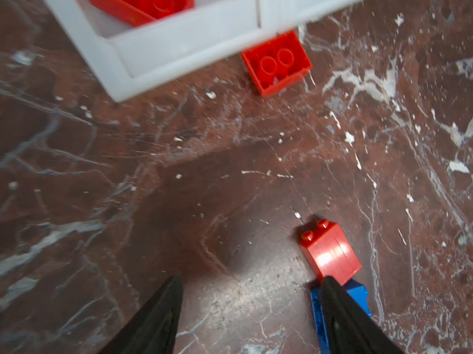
Q: To measure how far the blue lego @ (357, 290) is from the gripper, holding the tape's zero end at the gripper, which way would the tape run as seen from the camera, left or right?
A: Right.
Q: Which side, left or right, should the arm veer to deliberately nudge the blue lego @ (357, 290)?
A: Right.
Q: In the camera's view, which way, left or right, should the red lego @ (325, 246) be pushed to move it away from the gripper?
A: Right.
